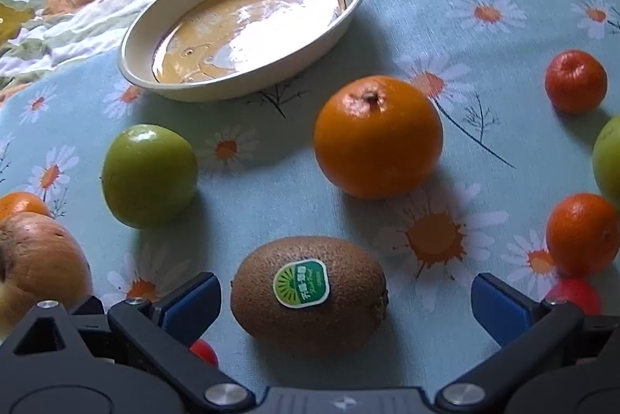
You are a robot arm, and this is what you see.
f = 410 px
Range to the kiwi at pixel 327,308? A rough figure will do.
139 mm.
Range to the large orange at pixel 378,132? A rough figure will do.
169 mm.
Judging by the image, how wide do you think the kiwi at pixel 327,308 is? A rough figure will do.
62 mm.
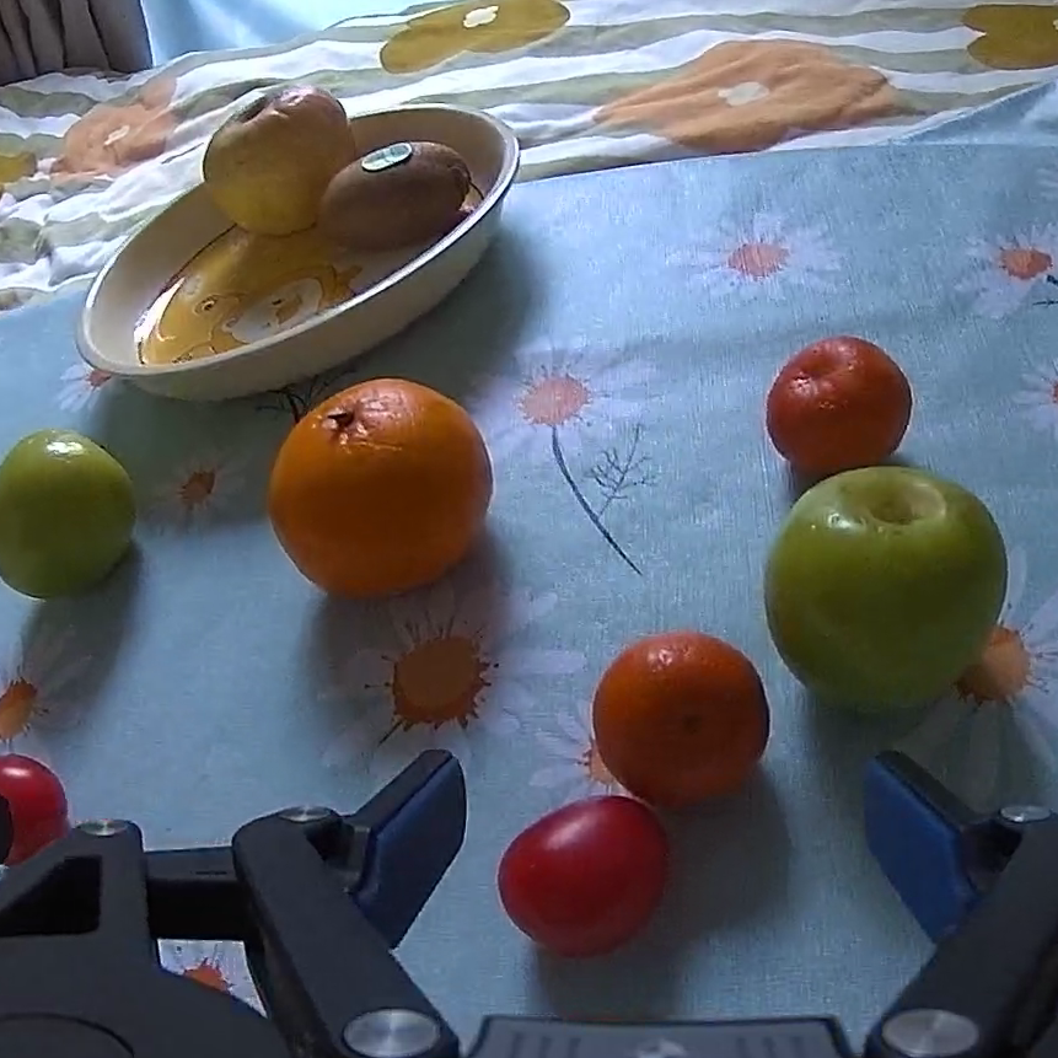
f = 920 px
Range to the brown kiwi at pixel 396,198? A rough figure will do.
332 mm.
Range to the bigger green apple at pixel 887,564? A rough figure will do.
173 mm.
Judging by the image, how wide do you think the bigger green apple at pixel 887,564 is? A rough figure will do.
48 mm.
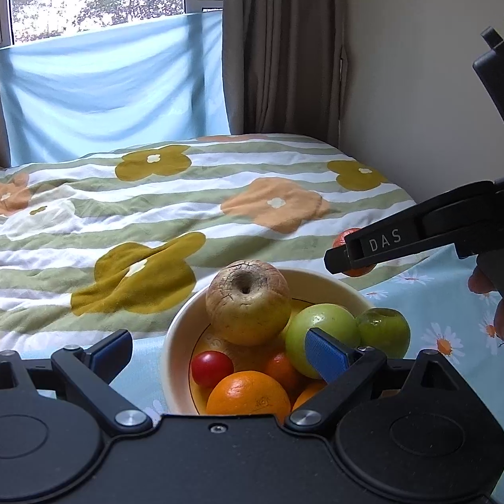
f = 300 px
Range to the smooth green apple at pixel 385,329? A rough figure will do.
188 mm.
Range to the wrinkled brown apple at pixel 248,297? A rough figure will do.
223 mm.
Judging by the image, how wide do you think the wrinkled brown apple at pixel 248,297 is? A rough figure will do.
67 mm.
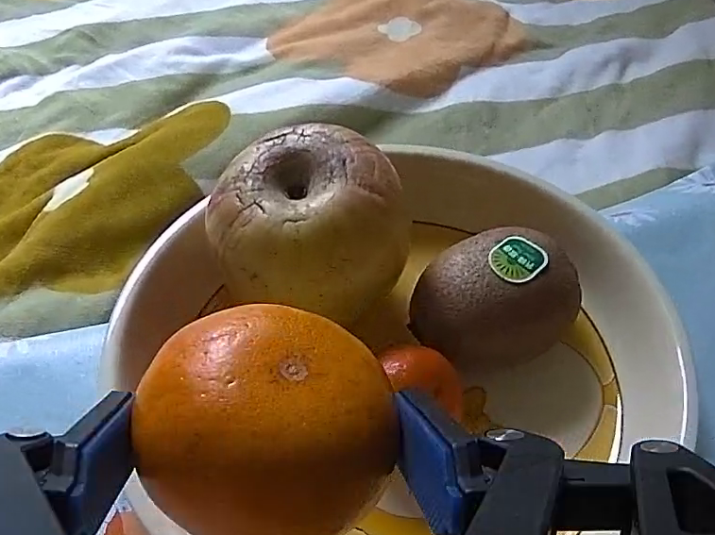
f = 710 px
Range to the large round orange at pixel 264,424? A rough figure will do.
122 mm.
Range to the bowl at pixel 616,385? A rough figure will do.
230 mm.
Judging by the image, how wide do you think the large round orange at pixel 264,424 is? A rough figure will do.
51 mm.
